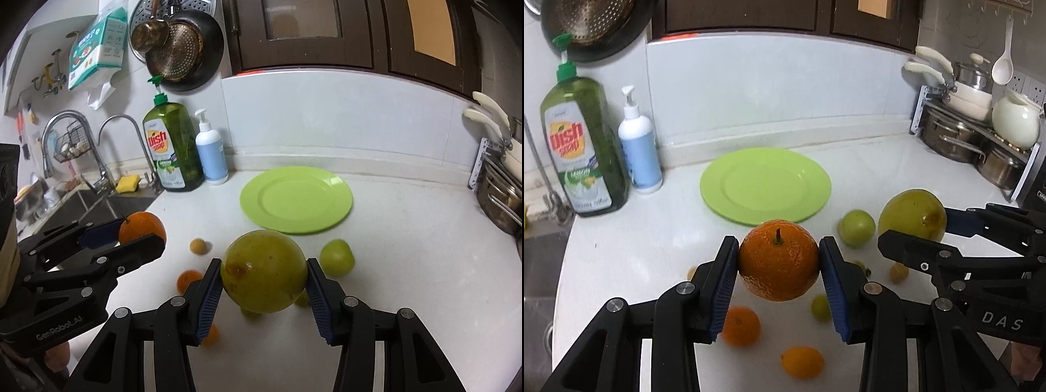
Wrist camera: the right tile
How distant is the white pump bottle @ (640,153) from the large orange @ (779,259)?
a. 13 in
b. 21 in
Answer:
a. 13 in
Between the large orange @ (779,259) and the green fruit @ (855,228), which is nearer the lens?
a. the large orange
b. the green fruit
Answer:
a. the large orange
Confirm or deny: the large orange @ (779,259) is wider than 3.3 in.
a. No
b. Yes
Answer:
a. No
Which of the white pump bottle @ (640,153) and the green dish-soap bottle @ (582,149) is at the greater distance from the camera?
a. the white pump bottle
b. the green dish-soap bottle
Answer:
a. the white pump bottle
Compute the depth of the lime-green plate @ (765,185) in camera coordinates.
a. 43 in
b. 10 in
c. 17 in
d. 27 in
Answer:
c. 17 in
